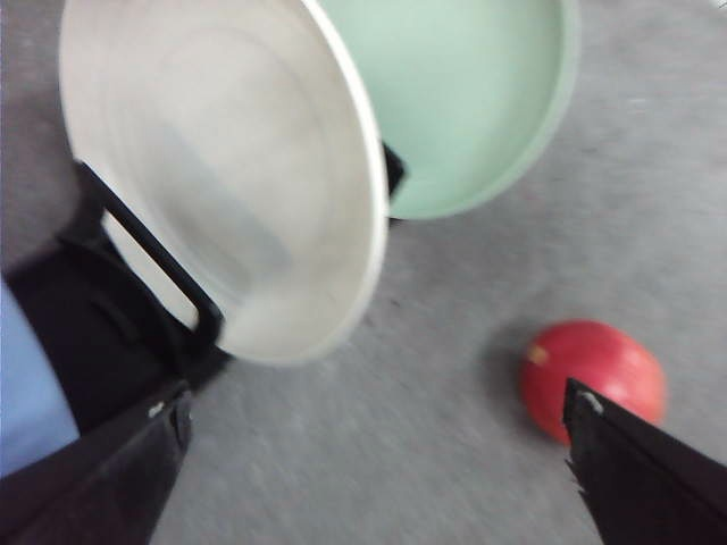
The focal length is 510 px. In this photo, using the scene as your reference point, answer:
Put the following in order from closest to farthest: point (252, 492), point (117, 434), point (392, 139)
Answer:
point (117, 434)
point (252, 492)
point (392, 139)

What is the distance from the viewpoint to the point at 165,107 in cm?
27.7

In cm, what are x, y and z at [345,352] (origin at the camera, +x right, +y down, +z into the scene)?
(-2.1, 5.3, 33.8)

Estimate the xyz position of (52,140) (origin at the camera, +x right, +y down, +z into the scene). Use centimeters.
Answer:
(-21.8, -8.8, 34.7)

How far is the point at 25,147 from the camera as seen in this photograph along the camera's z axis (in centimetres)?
34.0

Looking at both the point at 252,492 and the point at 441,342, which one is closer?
the point at 252,492

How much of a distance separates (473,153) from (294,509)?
0.240 metres

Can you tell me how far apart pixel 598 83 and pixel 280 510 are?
0.481 meters

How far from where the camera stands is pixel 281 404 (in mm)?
313

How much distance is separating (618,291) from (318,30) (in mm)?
328

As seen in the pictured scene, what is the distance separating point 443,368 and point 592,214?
0.204m

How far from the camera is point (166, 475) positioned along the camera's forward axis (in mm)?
106

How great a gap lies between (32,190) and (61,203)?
2.0 centimetres

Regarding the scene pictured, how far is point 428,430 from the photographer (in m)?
0.330

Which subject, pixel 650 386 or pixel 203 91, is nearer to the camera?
pixel 203 91

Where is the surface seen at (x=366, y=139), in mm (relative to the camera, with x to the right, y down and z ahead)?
(-5, -51, 198)

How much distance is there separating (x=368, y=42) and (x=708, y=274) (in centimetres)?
34.8

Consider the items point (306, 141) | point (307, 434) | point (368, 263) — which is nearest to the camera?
point (368, 263)

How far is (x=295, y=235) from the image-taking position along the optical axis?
0.869 feet

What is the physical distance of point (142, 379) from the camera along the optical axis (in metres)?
0.292

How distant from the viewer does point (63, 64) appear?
27.4cm

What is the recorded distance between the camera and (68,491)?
79 millimetres
